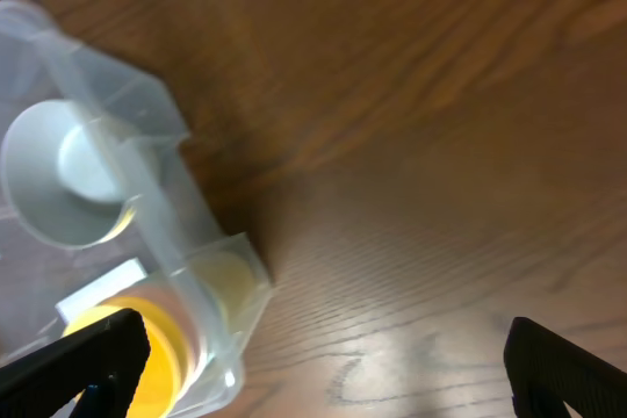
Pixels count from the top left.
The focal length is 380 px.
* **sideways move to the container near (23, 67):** 22 cm to the left
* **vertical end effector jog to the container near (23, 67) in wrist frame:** 5 cm up
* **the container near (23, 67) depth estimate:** 27 cm
